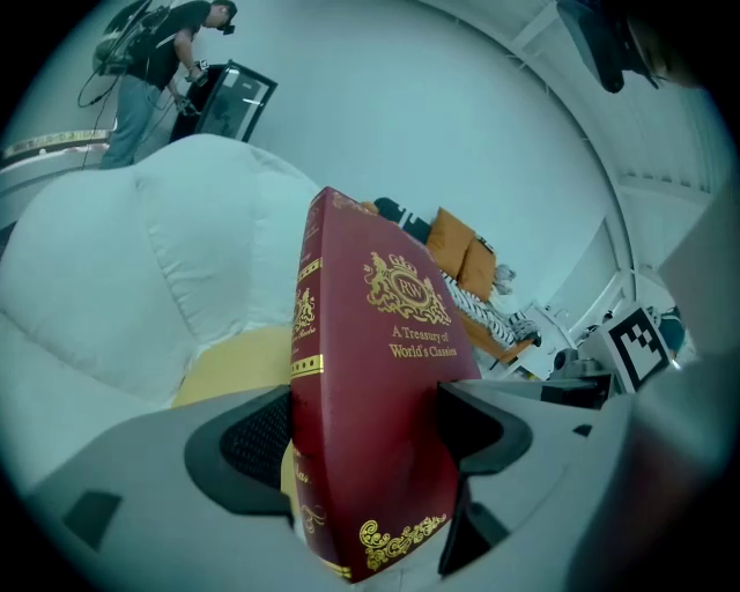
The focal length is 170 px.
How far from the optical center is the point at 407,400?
77 mm

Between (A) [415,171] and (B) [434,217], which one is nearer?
(A) [415,171]

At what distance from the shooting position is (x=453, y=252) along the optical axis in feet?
4.26

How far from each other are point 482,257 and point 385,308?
161.9cm

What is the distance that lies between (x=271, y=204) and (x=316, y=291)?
0.34 m

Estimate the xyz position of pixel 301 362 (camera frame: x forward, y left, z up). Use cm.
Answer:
(7.0, 2.9, -2.8)

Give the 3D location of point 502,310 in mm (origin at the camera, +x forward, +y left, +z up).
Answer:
(1331, -1187, -109)

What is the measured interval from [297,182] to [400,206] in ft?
3.95

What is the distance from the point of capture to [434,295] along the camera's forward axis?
127mm

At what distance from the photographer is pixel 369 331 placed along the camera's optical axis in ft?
0.28

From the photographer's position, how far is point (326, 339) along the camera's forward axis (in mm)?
69

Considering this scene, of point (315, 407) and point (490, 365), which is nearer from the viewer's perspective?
point (315, 407)

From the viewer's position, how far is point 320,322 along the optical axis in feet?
0.24

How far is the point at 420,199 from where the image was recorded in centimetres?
134.8

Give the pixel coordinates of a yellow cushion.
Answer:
(237, 365)

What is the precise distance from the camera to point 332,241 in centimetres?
9.5

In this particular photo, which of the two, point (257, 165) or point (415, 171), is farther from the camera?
point (415, 171)

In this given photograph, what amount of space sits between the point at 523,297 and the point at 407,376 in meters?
2.35
